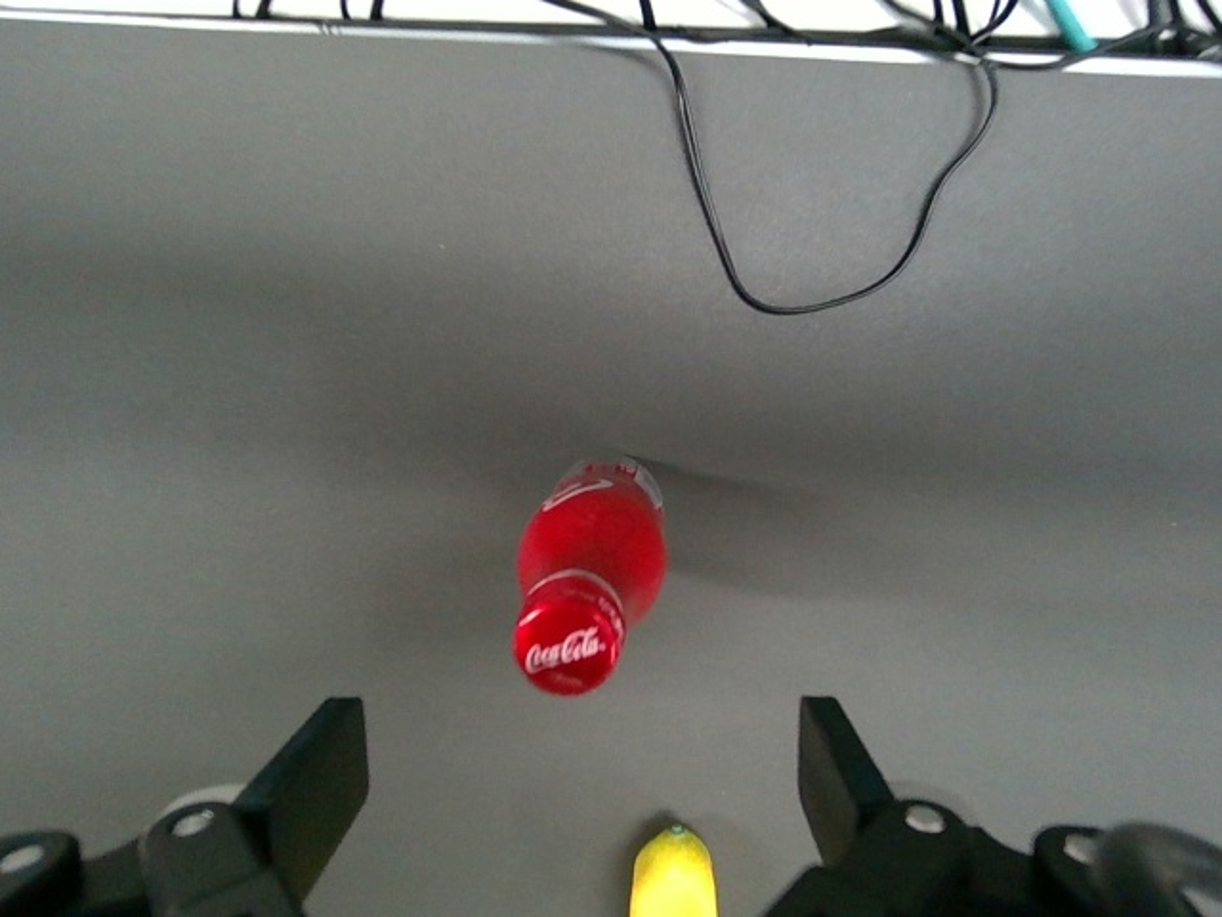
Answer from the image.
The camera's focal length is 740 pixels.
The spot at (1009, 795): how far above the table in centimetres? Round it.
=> It's 0 cm up.
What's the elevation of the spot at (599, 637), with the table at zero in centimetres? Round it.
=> Its height is 18 cm.
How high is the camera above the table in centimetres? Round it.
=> The camera is at 35 cm.
